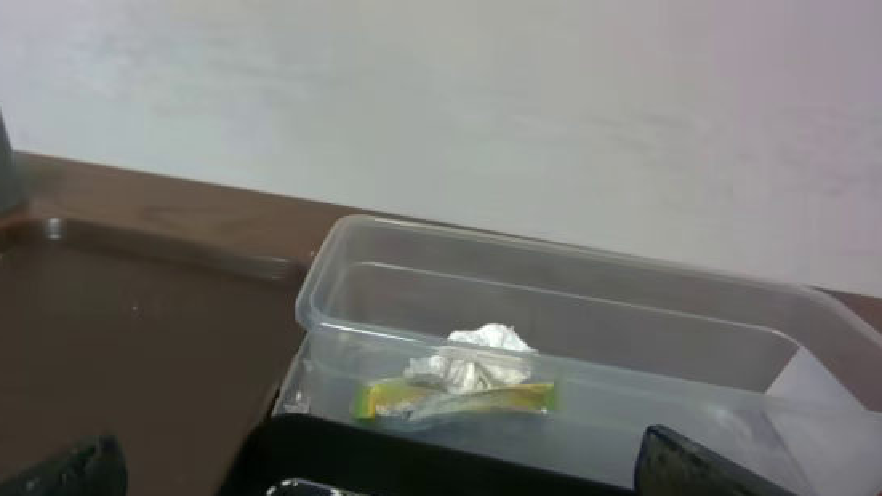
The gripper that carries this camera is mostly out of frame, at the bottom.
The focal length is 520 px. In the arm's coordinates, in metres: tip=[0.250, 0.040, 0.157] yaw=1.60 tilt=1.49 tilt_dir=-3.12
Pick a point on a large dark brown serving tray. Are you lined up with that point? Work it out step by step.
Large dark brown serving tray: pixel (77, 330)
Where the gripper would land if lowered vertically: below the image
Error right in the image ≈ -0.198 m
Error up in the image ≈ 0.242 m
Image right, in the arm's axes = (cos(yaw), sin(yaw)) = (cos(1.60), sin(1.60)) = (-0.029, 1.000)
Image up, in the arm's axes = (-sin(yaw), cos(yaw)) = (-1.000, -0.029)
Move = error right × image right + error up × image up = -0.198 × (-0.029, 1.000) + 0.242 × (-1.000, -0.029) = (-0.236, -0.205) m
New position = tip + move = (0.250, 0.040) + (-0.236, -0.205) = (0.014, -0.165) m
Distance to move = √((-0.236)² + (-0.205)²) = 0.313 m
Lined up (within 0.02 m)? 0.313 ≥ 0.02, so no
